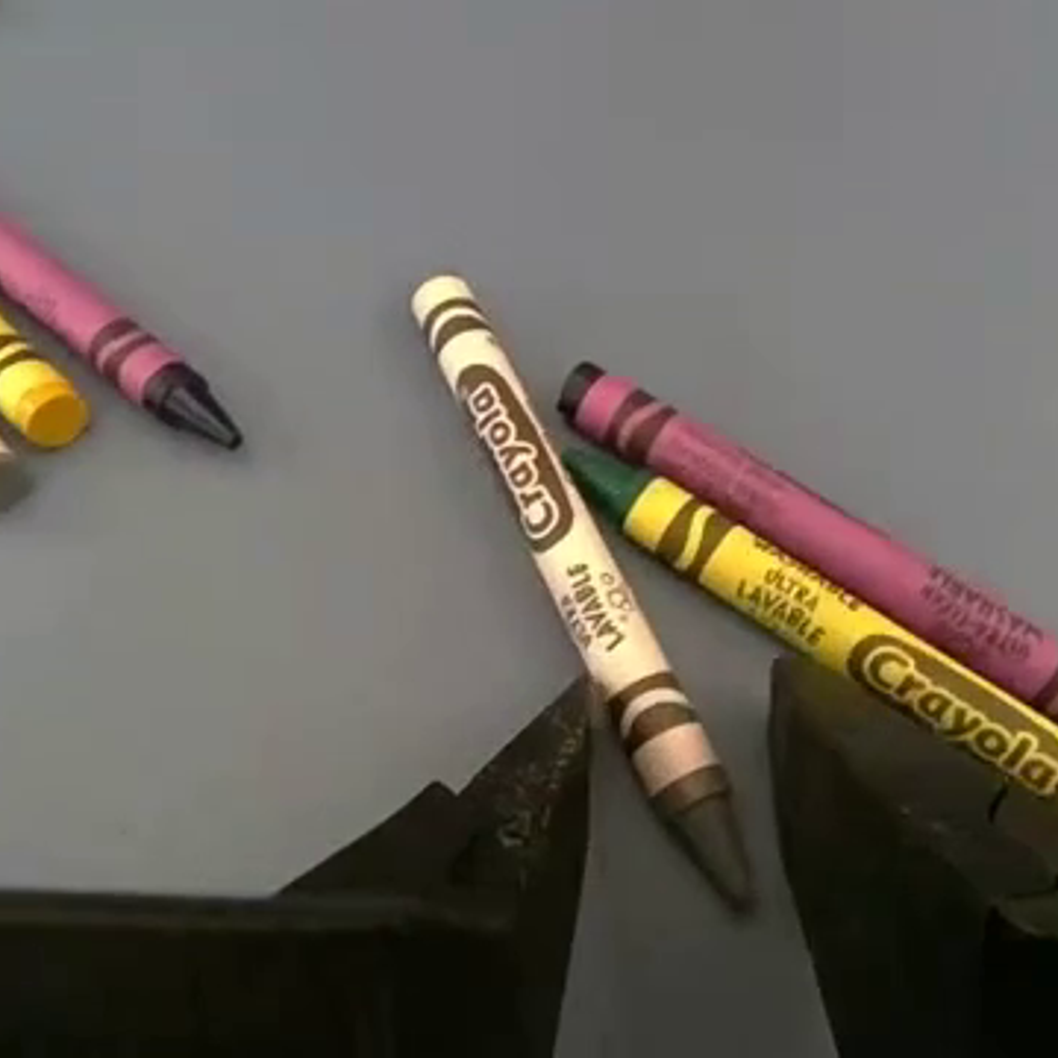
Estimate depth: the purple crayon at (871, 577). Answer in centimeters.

10.7cm.

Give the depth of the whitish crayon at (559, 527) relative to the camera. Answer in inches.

4.2in.

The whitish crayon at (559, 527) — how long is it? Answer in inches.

3.3in.

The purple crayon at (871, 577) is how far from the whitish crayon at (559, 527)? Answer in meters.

0.036m.

